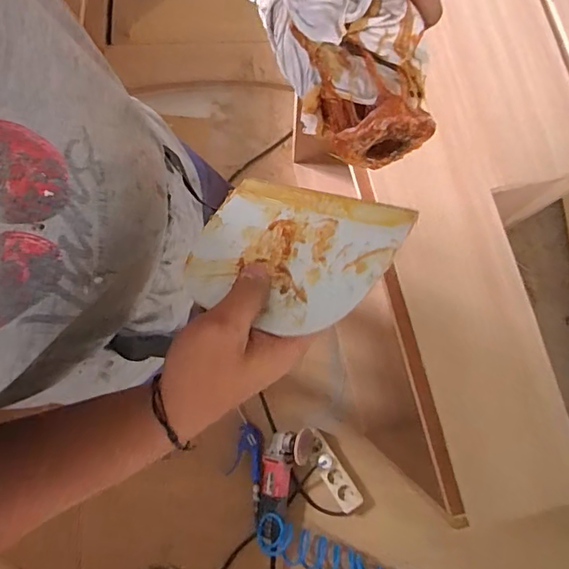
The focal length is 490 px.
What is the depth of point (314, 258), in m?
0.335
